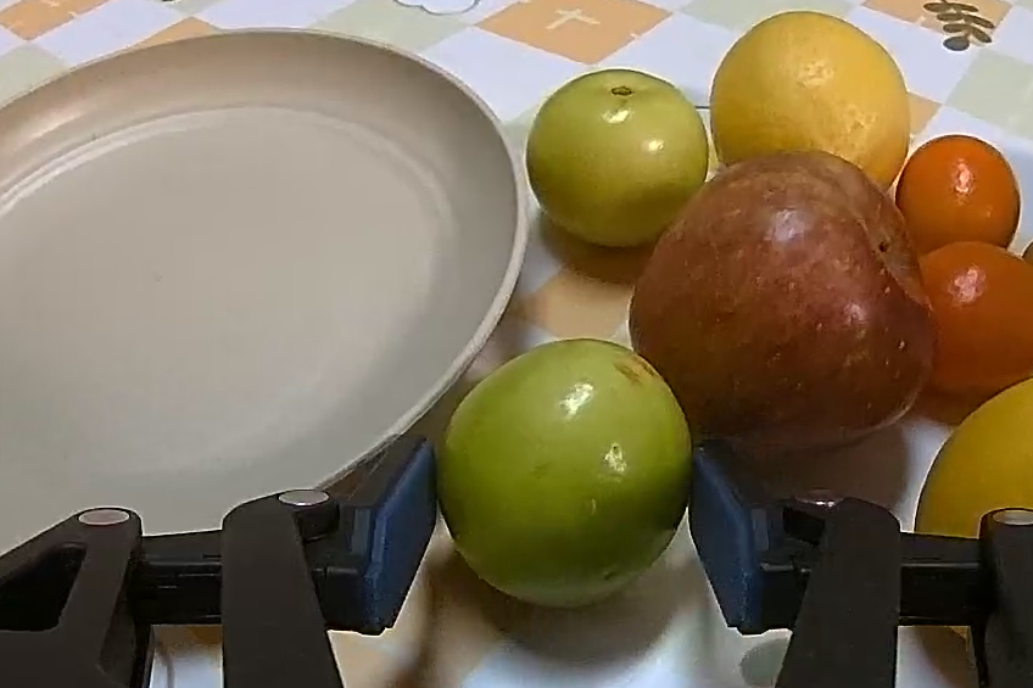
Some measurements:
> In the image, which direction should the green fruit at [564, 473] be nudged to increase its distance from the apple, right or left?
(A) left (B) right
(A) left
> To get rid of the apple with a single half-width crop, which side should I cut away, right or left?
(A) left (B) right
(B) right
